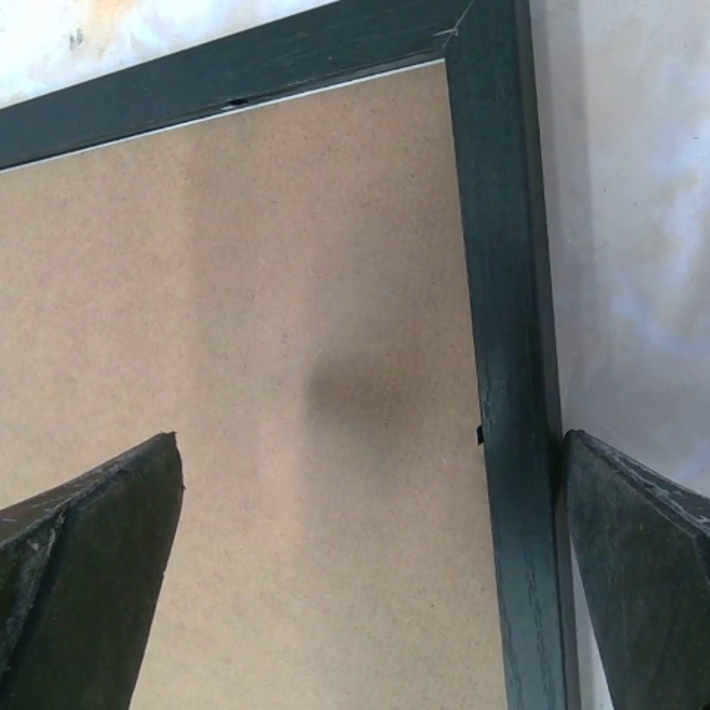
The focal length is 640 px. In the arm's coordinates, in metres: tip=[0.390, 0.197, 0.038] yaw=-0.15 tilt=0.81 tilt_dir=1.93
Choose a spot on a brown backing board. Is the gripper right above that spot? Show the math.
Brown backing board: at (206, 269)
Where the gripper would land: (400, 429)
Gap right in the picture ≈ -0.060 m
Gap up in the picture ≈ 0.040 m
Picture right, in the arm's axes = (cos(yaw), sin(yaw)) = (cos(-0.15), sin(-0.15)) = (0.989, -0.149)
Picture up, in the arm's axes = (-sin(yaw), cos(yaw)) = (0.149, 0.989)
Move = gap right × picture right + gap up × picture up = -0.060 × (0.989, -0.149) + 0.040 × (0.149, 0.989) = (-0.053, 0.049) m
New position = tip + move = (0.390, 0.197) + (-0.053, 0.049) = (0.337, 0.246) m
Length of the move = √((-0.053)² + 0.049²) = 0.072 m
Lined up (within 0.02 m)? 0.072 ≥ 0.02, so no
